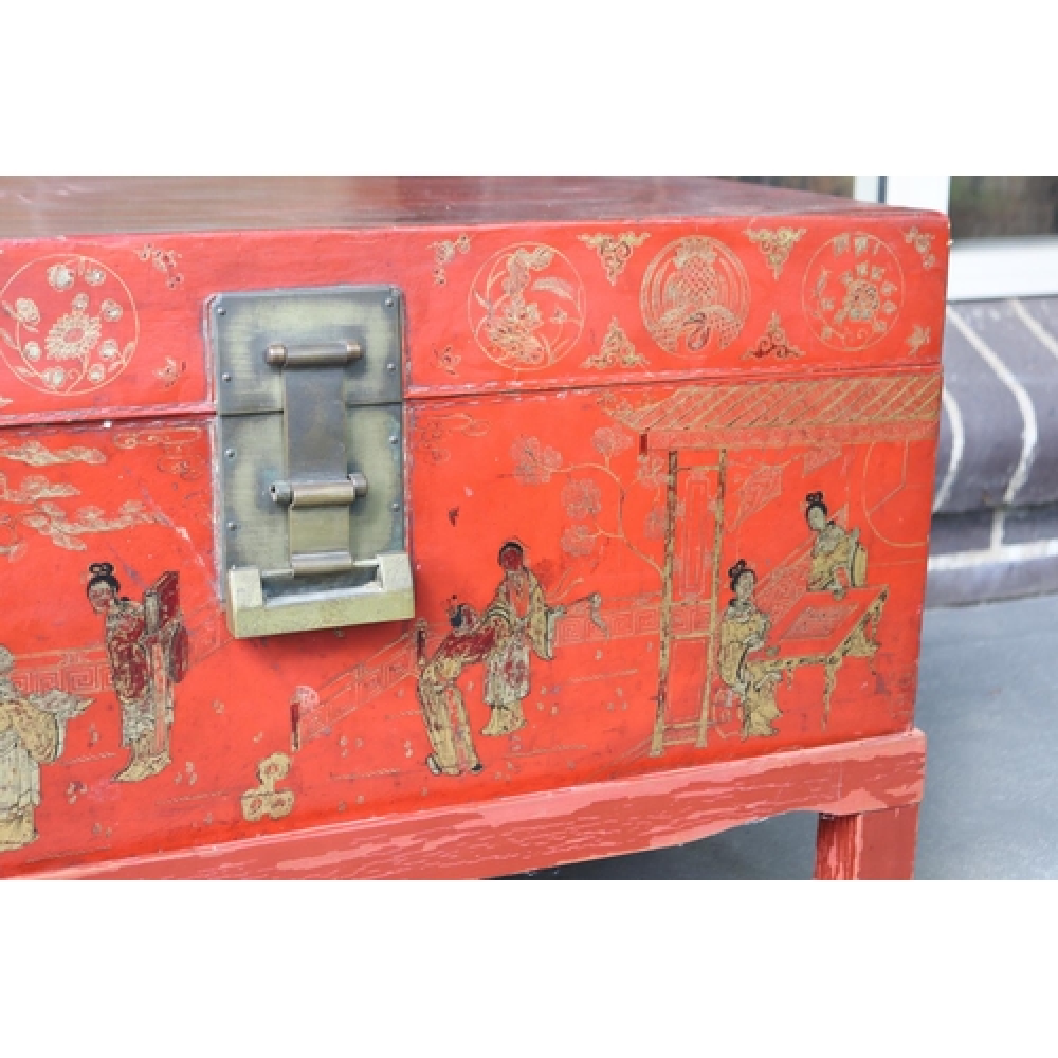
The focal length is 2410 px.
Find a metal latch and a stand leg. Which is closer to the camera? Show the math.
Metal latch: pixel (312, 458), depth ~ 106.5 cm
Stand leg: pixel (868, 845), depth ~ 121.5 cm
Compare the depths: 106.5 < 121.5
Closer to the camera: metal latch
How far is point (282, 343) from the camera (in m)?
1.049
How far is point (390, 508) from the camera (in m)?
1.088
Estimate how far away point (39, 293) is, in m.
1.013
